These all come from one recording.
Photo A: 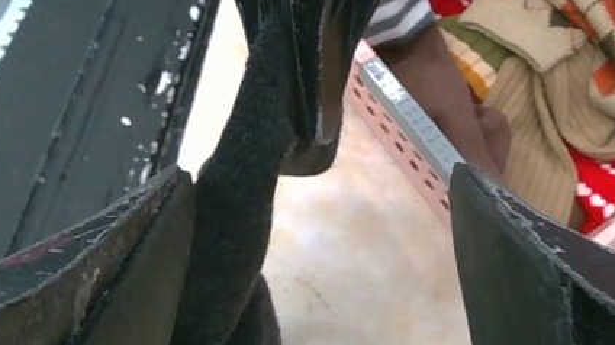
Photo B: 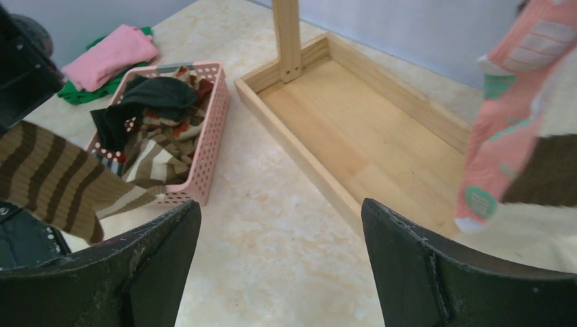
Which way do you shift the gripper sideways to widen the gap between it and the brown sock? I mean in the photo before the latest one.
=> Left.
